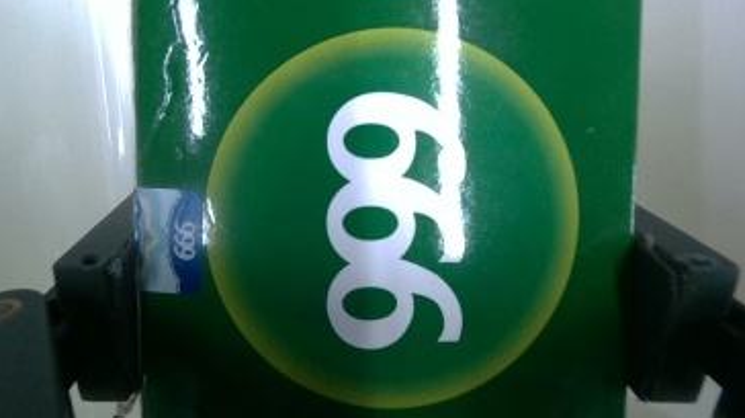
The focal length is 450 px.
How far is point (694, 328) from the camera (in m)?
0.066
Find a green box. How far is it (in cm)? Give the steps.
Pixel: (387, 72)
Opposite edges: (140, 176), (631, 176)
Size in the image = 631 − 140 = 491 px
Actual size ≈ 7.9 cm
Distance = focal length × actual size ÷ size in the image = 450 × 7.9 ÷ 491 = 7.2 cm
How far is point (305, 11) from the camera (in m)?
0.068
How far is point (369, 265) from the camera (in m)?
0.070
